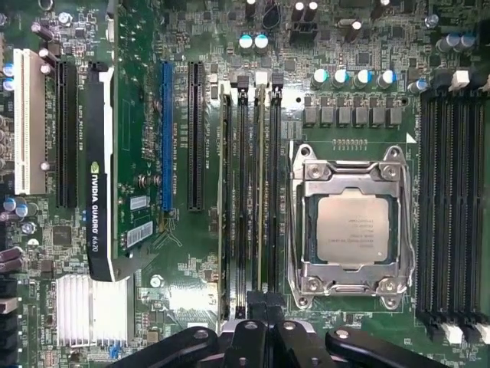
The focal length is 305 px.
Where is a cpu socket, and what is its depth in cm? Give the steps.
Location: (352, 221)
Edges: (350, 296), (352, 161)
Size in pixels = sqrt((352 - 350)^2 + (296 - 161)^2) = 135 px
Physical size ≈ 8.3 cm
Depth = focal length * physical size / size in pixels = 305 * 8.3 / 135 = 18.8 cm
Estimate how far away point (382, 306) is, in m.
0.190
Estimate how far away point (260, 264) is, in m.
0.189
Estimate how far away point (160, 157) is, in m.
0.177
